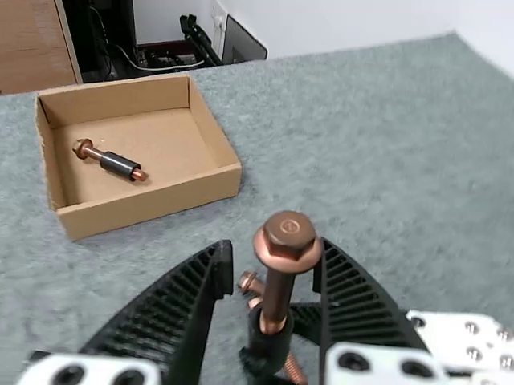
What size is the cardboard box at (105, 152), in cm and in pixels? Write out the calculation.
Real span: about 16.4 cm
Endpoints: (45, 169), (216, 123)
Span in the image = sqrt((216 - 45)^2 + (169 - 123)^2) = 177 px
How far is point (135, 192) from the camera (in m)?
0.299
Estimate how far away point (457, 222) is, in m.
0.356
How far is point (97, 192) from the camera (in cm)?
36.2
